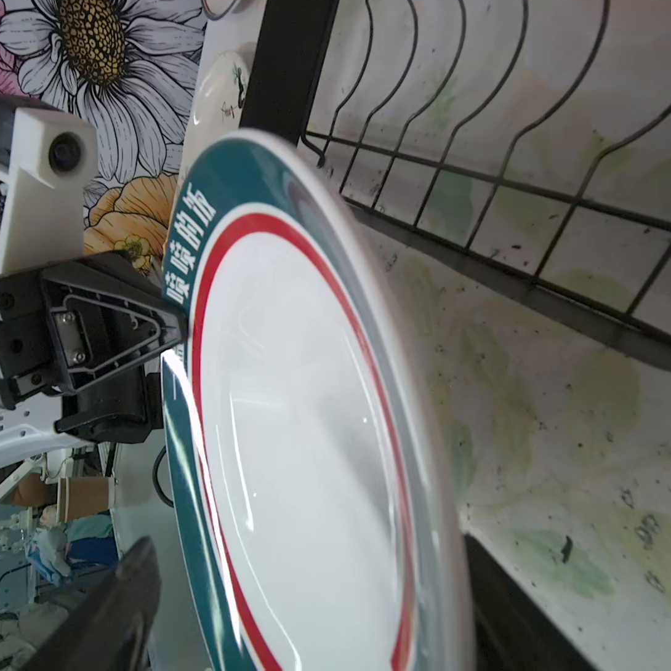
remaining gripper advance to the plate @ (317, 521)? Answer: Roughly 40 mm.
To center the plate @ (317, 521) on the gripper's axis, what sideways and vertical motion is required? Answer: Right 6 mm, down 37 mm.
